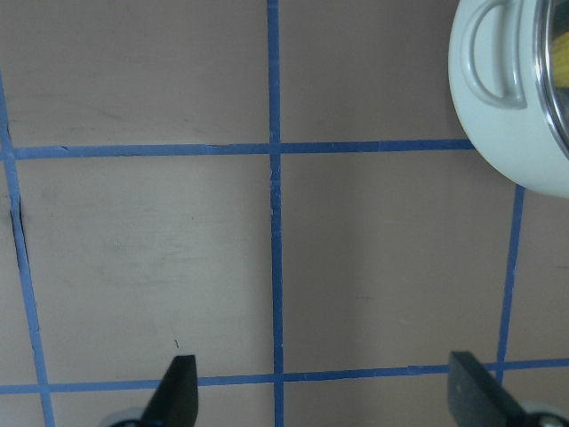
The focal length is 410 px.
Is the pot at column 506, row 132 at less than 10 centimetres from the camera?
No
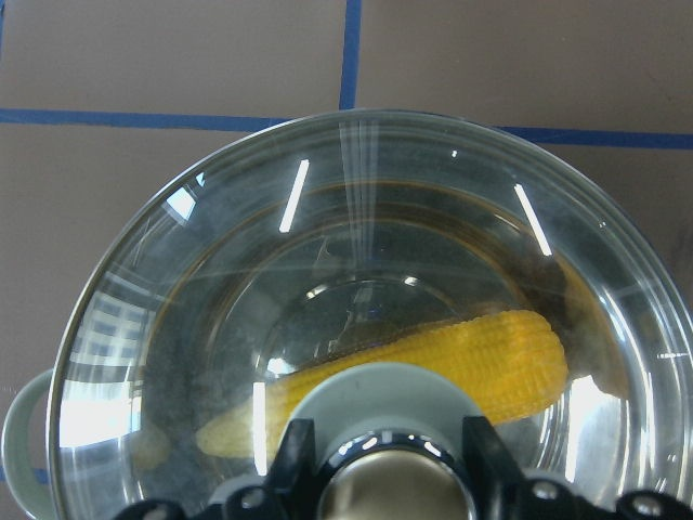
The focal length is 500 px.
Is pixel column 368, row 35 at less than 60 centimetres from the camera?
Yes
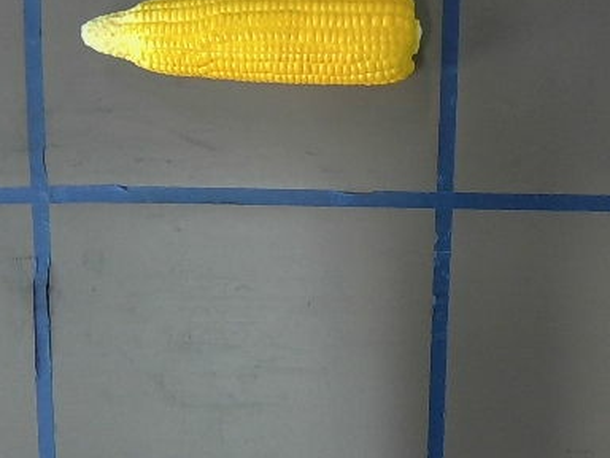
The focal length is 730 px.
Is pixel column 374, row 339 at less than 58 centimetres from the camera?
Yes
